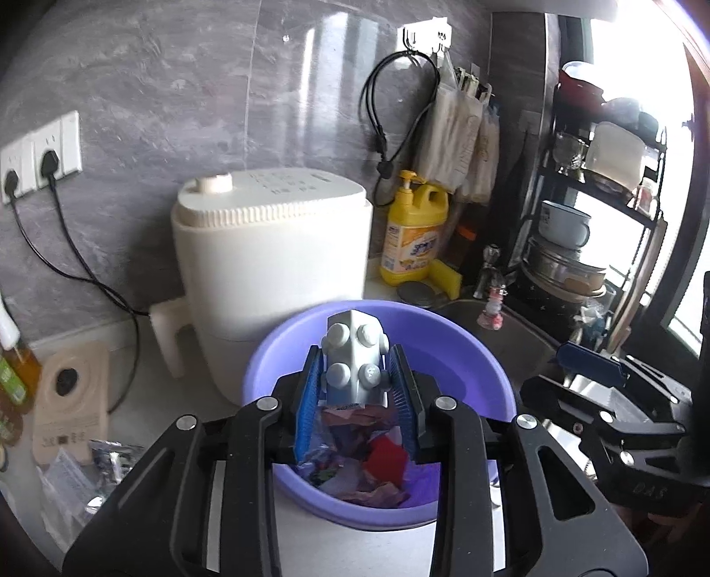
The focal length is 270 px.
distance from camera to pixel (293,515)? (Unit: cm) -> around 20.1 cm
Find the distance between pixel (182,130) and the camera. (Unit: cm) -> around 27.5 cm
So how far away from us is pixel (550,345) in this picture? (Unit: cm) -> around 45.6 cm
is pixel (266,301) closer than 12 cm to the camera -> no
I'd like the distance from the camera to pixel (387,121). (Unit: cm) -> around 44.5 cm
Could you tell me how far apart pixel (293,515) and pixel (550,345) really are? (Unit: cm) -> around 55.1 cm
Give the depth of pixel (455,74) relative to the camera. (Unit: cm) -> around 41.5 cm
Find the distance between pixel (275,416) and the camera. (Unit: cm) -> around 7.4 cm
